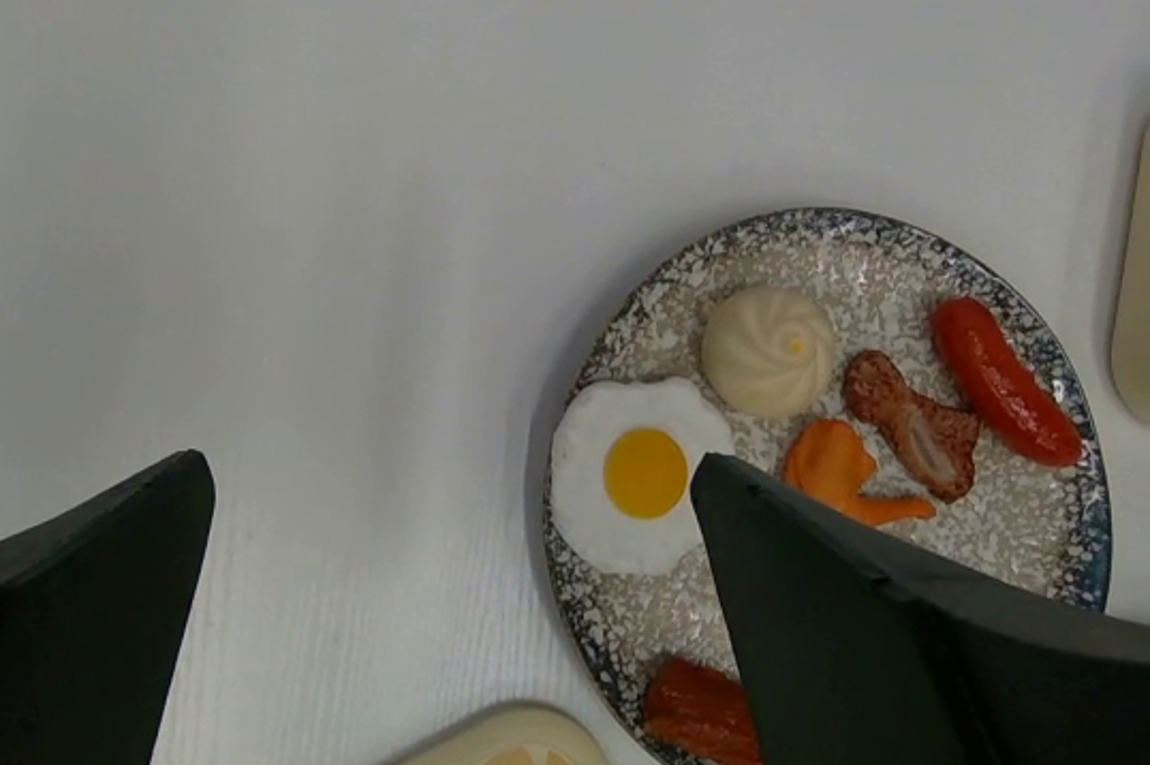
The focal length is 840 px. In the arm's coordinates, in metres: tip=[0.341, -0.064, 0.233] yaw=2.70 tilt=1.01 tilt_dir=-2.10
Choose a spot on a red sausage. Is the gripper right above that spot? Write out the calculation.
Red sausage: at (1005, 394)
Spot straight below the gripper: (393, 485)
Offset right in the image ≈ 0.276 m
Offset up in the image ≈ 0.044 m
Image right, in the arm's axes = (cos(yaw), sin(yaw)) = (cos(2.70), sin(2.70)) = (-0.904, 0.427)
Image up, in the arm's axes = (-sin(yaw), cos(yaw)) = (-0.427, -0.904)
Move = offset right × image right + offset up × image up = 0.276 × (-0.904, 0.427) + 0.044 × (-0.427, -0.904) = (-0.268, 0.078) m
Target = tip + move = (0.341, -0.064) + (-0.268, 0.078) = (0.073, 0.014) m
Length of the move = √((-0.268)² + 0.078²) = 0.279 m
Lined up (within 0.02 m)? 0.279 ≥ 0.02, so no
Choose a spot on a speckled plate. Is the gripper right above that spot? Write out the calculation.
Speckled plate: at (1033, 524)
Spot straight below the gripper: (393, 485)
Offset right in the image ≈ 0.305 m
Offset up in the image ≈ -0.015 m
Image right, in the arm's axes = (cos(yaw), sin(yaw)) = (cos(2.70), sin(2.70)) = (-0.904, 0.427)
Image up, in the arm's axes = (-sin(yaw), cos(yaw)) = (-0.427, -0.904)
Move = offset right × image right + offset up × image up = 0.305 × (-0.904, 0.427) + (-0.015) × (-0.427, -0.904) = (-0.269, 0.144) m
Target = tip + move = (0.341, -0.064) + (-0.269, 0.144) = (0.072, 0.080) m
Length of the move = √((-0.269)² + 0.144²) = 0.305 m
Lined up (within 0.02 m)? 0.305 ≥ 0.02, so no
